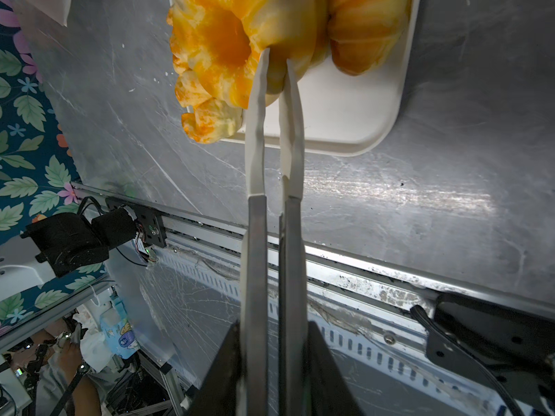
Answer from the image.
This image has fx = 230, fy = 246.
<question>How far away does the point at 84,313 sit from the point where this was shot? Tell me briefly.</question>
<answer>I'd estimate 75.9 cm.</answer>
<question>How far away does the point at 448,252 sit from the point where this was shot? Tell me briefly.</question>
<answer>I'd estimate 18.9 cm.</answer>
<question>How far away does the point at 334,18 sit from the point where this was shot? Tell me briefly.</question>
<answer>I'd estimate 14.8 cm.</answer>
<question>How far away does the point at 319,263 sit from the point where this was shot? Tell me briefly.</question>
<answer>I'd estimate 26.2 cm.</answer>
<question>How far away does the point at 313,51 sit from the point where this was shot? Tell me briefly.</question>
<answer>I'd estimate 14.1 cm.</answer>
